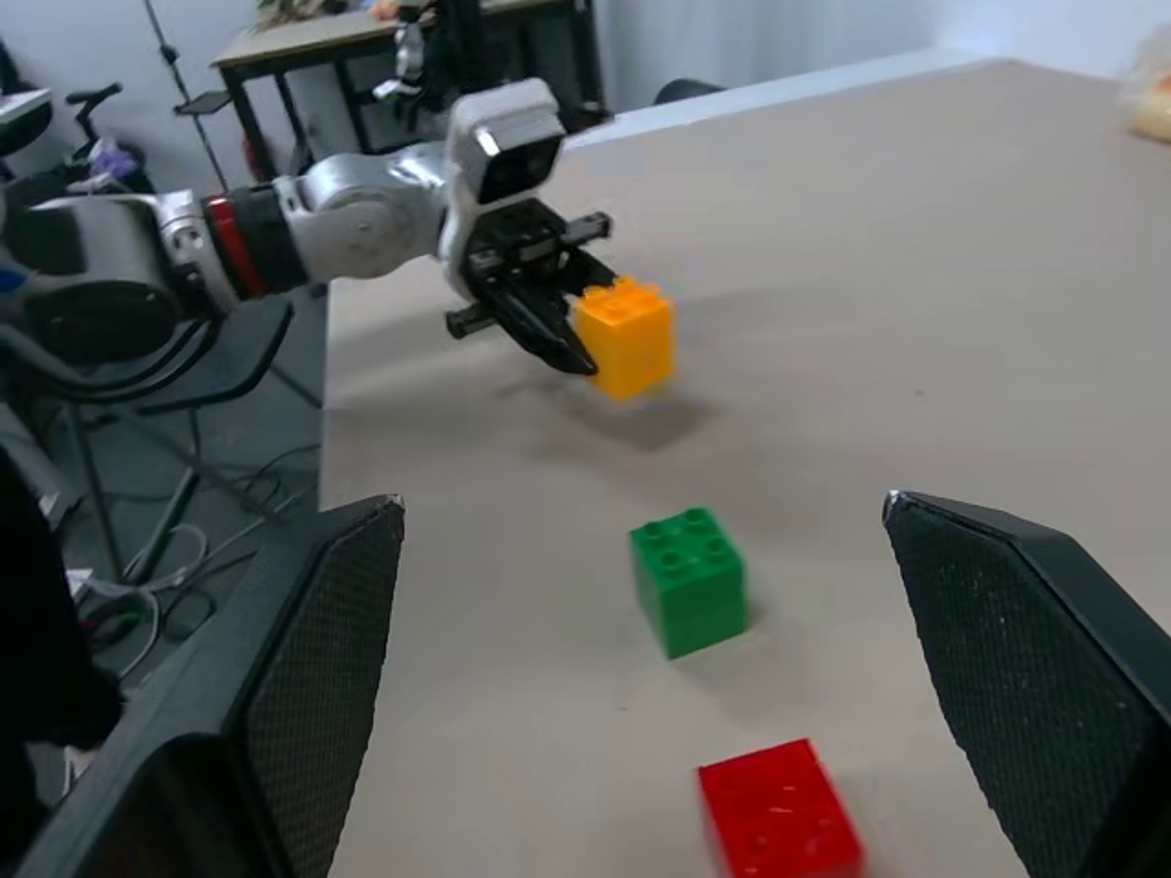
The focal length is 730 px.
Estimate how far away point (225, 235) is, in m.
0.363
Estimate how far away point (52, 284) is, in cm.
32.2
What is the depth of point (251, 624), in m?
0.065
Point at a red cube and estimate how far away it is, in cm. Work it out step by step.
Location: (778, 822)
Edges: (713, 840), (840, 805)
Apparent size = √((840 - 713)² + (840 - 805)²) = 132 px
Actual size ≈ 3.0 cm
Depth = focal length × actual size / apparent size = 730 × 3.0 / 132 = 16.6 cm
